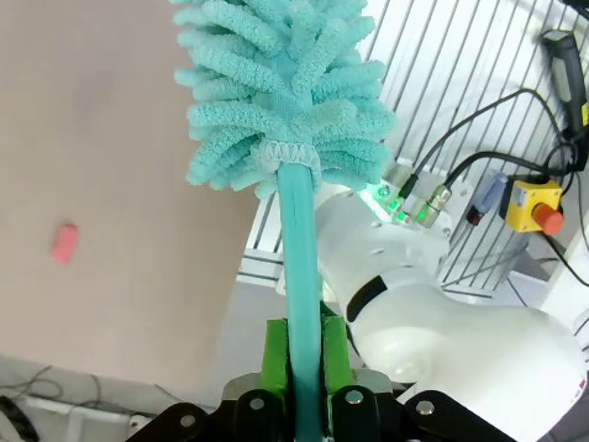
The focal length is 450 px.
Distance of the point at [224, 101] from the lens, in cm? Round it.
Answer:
roughly 12 cm
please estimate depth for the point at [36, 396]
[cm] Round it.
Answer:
roughly 166 cm
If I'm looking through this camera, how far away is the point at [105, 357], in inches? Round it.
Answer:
roughly 20 in
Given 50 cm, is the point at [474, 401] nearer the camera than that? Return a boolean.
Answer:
true
